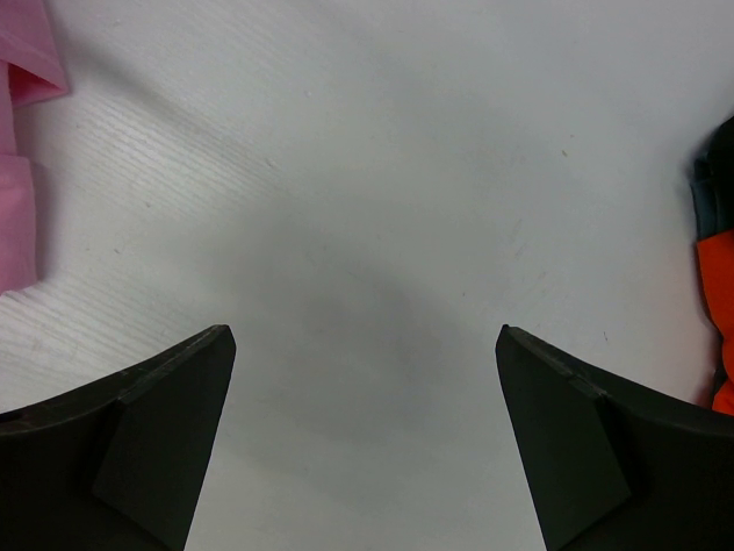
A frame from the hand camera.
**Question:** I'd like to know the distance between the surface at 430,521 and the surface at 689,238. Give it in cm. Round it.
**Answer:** 25

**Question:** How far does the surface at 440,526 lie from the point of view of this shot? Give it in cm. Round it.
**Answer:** 28

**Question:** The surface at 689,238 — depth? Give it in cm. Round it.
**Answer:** 31

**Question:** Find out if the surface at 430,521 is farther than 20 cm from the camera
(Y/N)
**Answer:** Y.

